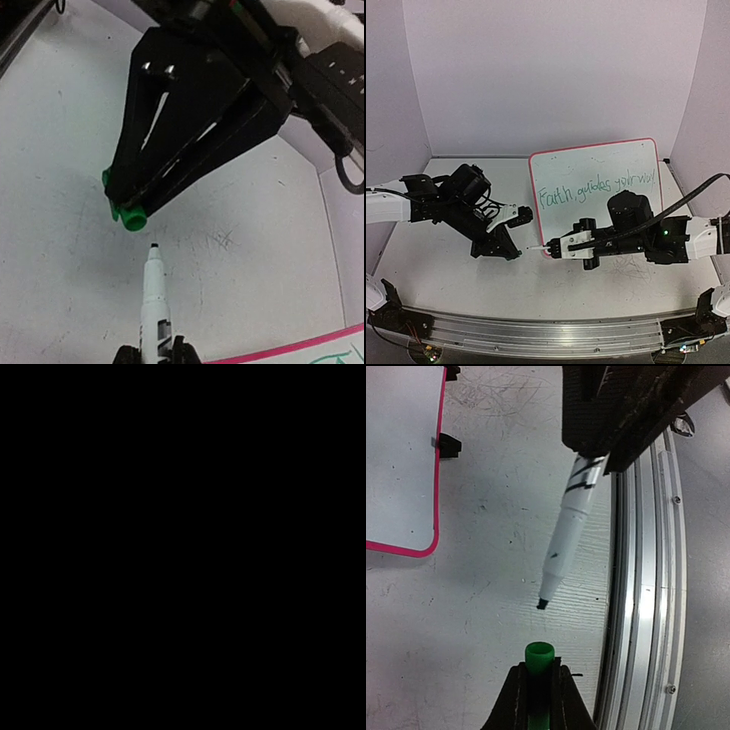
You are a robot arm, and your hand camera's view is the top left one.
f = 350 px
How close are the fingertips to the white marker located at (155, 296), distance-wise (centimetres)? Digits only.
2.1
